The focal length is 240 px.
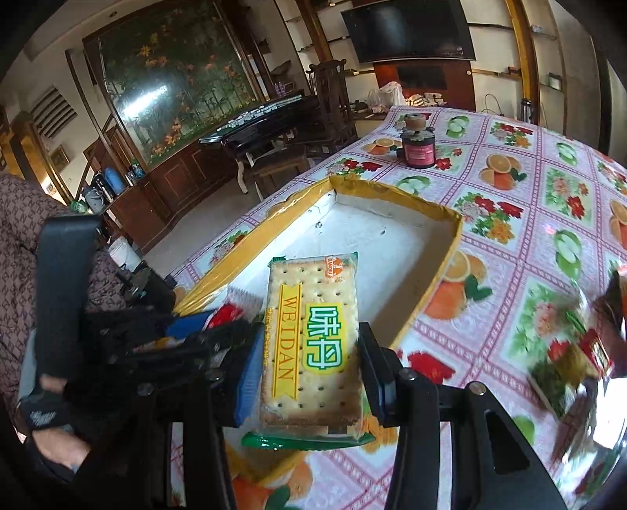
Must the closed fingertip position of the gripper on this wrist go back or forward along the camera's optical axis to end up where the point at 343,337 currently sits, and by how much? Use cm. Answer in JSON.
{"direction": "back", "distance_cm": 2.1}

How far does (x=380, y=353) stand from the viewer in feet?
0.301

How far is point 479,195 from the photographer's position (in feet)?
0.880

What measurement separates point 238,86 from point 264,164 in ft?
6.766

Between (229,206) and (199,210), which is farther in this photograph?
(199,210)

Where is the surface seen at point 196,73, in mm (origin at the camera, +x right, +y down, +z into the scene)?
(-1396, -2349, 2011)

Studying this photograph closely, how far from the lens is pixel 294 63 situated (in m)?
2.391

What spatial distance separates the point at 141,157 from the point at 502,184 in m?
3.057

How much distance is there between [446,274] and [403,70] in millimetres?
2609

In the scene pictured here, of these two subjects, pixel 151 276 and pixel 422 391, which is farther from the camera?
pixel 151 276

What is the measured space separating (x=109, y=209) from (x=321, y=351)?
289.3cm

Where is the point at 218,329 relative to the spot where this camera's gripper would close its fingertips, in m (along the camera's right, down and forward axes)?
(-0.067, 0.009, 0.030)

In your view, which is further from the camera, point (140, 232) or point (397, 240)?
point (140, 232)

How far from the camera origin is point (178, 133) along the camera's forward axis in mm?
2240

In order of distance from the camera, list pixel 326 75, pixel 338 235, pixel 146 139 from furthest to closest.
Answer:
pixel 146 139 > pixel 326 75 > pixel 338 235

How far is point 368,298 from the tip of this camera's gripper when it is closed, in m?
0.107

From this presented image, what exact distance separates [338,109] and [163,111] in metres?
2.123

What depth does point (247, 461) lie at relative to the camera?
136 mm

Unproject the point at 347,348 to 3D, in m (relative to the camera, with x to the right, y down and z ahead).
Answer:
(0.017, 0.038, 0.105)

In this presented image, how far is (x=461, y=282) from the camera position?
0.199 metres

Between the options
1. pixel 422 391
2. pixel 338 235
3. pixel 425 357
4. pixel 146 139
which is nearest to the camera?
pixel 422 391

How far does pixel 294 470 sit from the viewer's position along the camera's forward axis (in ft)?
0.431

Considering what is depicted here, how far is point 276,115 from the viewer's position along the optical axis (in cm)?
150.2

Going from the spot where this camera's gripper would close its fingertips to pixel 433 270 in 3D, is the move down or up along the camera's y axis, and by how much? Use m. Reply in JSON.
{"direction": "up", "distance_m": 0.031}

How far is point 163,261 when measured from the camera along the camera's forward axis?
200.8 centimetres

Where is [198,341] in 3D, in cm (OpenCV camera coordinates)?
(-7.3, 4.9, 13.9)

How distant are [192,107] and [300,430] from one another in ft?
10.630
